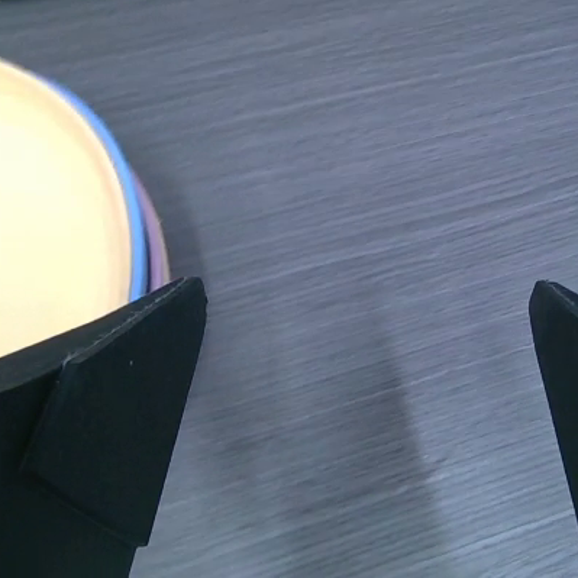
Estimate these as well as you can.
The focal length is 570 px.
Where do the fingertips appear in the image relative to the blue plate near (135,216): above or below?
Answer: The fingertips appear below the blue plate near (135,216) in the image.
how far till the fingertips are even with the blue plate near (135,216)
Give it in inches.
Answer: Approx. 1.9 in.
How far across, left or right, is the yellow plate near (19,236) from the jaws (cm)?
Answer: About 13.1 cm to the left.
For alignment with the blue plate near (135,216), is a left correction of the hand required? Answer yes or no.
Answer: yes
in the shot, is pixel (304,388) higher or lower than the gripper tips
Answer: Pixel (304,388) is lower in the shot.
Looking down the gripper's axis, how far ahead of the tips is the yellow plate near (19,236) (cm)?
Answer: It's 5.1 cm.
